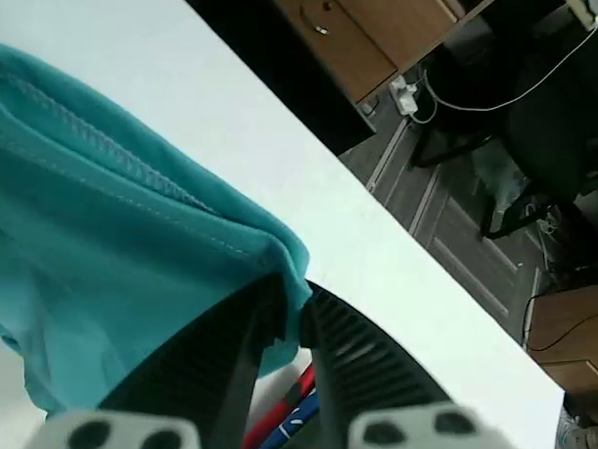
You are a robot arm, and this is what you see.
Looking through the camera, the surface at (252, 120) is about 44.6 cm away.
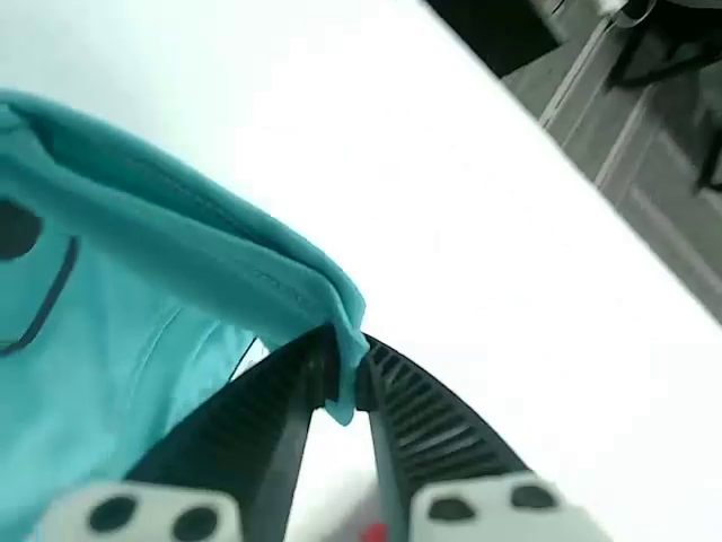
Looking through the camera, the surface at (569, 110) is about 124.3 cm away.
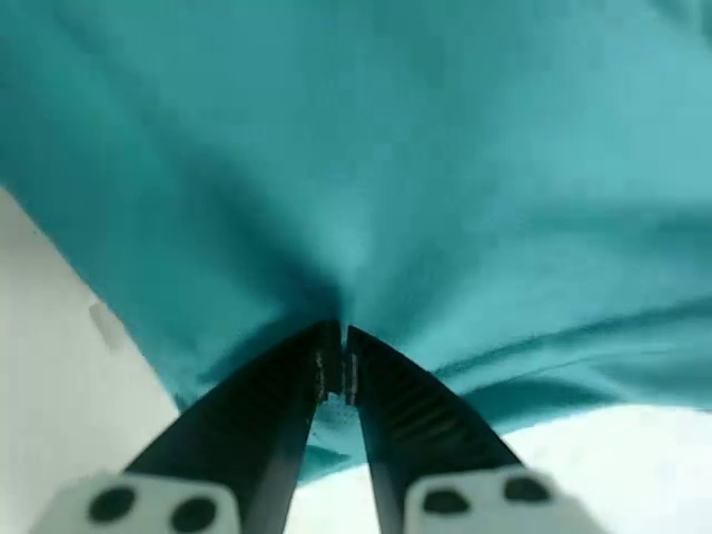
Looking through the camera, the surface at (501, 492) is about 7.4 cm away.
